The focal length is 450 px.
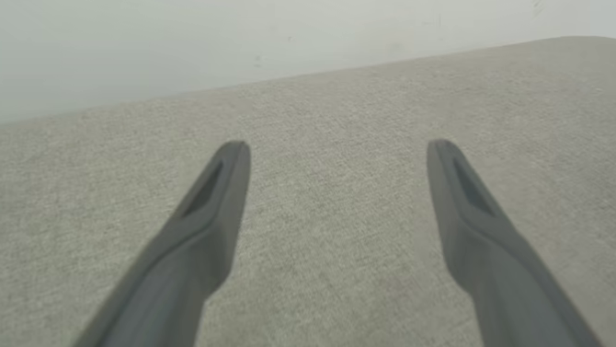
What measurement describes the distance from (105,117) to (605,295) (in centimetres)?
30.0

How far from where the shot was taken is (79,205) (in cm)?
22.7

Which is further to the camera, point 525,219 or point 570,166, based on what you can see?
point 570,166

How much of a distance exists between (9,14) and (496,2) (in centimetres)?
59.7

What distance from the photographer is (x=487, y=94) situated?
34.7 cm

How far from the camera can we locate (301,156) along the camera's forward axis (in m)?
0.264

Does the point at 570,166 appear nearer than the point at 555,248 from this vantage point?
No

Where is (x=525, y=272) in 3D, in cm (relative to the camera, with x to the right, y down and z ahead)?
(3.4, 1.6, 7.1)

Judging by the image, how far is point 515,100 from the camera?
0.339 metres

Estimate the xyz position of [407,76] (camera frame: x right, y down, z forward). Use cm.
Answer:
(8.6, -8.4, 38.1)

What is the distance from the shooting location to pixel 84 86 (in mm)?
457

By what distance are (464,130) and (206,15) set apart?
30.3 centimetres

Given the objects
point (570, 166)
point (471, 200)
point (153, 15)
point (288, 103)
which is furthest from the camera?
point (153, 15)

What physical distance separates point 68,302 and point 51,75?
1.076ft

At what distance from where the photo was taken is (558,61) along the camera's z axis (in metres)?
0.428

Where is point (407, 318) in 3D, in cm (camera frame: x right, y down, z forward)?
(3.9, 5.7, 18.3)

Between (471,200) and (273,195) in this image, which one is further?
(273,195)

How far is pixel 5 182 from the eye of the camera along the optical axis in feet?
0.795

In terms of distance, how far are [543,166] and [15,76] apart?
1.473 feet

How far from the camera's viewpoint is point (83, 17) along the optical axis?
0.420 metres

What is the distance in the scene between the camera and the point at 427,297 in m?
0.190

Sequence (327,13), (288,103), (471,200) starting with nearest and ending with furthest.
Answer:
(471,200) < (288,103) < (327,13)

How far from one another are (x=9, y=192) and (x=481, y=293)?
236mm
